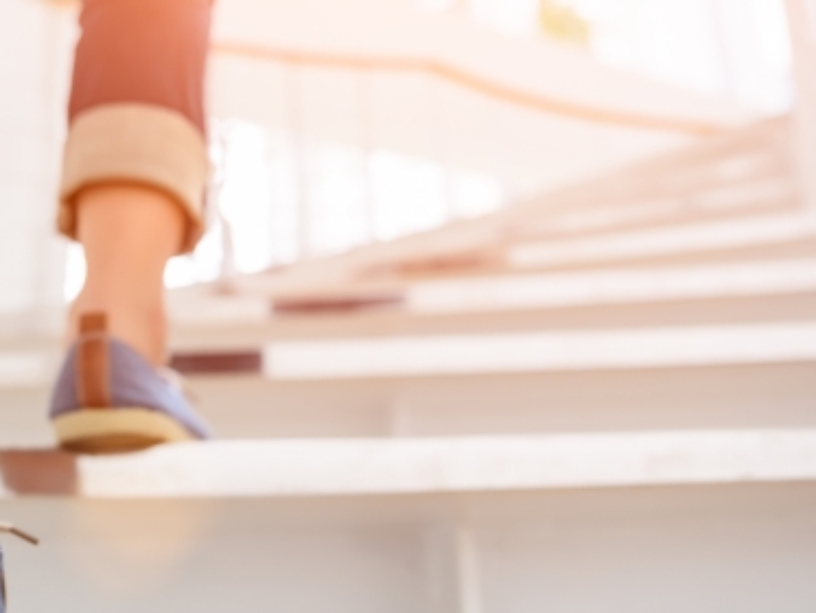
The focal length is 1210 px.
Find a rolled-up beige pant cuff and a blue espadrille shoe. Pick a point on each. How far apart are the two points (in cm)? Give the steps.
Rolled-up beige pant cuff: at (136, 158), depth ≈ 86.0 cm
Blue espadrille shoe: at (117, 397), depth ≈ 78.0 cm
Difference in the image plane ≈ 16.3 cm
Depth difference = 86.0 - 78.0 = 8.0 cm
Straight-line distance = sqrt(difference in the image plane^2 + depth difference^2) = sqrt(16.3^2 + 8.0^2) = 18.2 cm
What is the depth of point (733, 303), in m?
1.154
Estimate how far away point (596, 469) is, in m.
0.708
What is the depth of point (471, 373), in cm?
93.4
